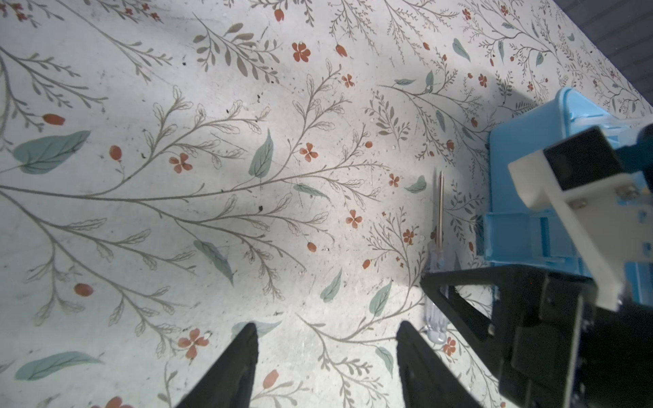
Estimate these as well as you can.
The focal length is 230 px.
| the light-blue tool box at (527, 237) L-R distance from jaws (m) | 0.189 to the right |
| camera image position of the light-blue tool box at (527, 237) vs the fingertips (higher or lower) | higher |
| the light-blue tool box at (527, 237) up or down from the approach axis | down |
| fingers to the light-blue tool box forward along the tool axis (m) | 0.114 |
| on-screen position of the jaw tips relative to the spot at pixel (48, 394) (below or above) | above |
